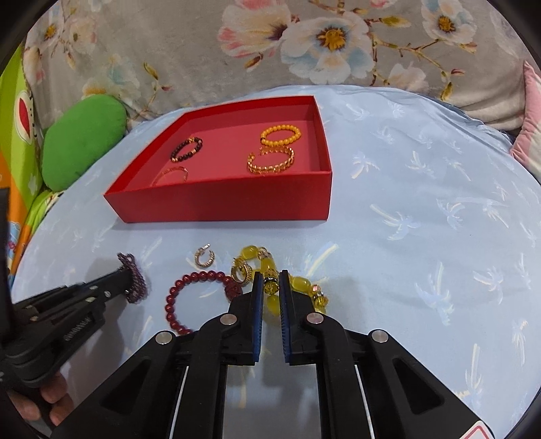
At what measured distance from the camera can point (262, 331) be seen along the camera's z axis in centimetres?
12.8

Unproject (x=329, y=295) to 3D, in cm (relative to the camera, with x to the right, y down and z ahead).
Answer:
(4.0, 4.8, 13.7)

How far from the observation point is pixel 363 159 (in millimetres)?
235

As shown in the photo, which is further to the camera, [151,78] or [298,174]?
[151,78]

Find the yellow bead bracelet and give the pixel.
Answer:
(270,263)

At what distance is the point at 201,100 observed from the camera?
489mm

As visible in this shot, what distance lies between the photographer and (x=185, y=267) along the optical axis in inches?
6.60

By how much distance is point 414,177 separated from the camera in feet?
0.673

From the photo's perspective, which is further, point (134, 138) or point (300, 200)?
point (134, 138)

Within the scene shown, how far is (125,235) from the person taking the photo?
20.4 cm

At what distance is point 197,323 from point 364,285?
0.408ft

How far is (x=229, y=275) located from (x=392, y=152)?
25.7cm

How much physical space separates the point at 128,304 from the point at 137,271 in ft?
0.110

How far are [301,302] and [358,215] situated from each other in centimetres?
11.5

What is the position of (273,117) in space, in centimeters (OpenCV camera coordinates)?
(0.2, -19.0, 32.6)

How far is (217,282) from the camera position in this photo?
156mm

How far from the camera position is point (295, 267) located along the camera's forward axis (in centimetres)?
15.5
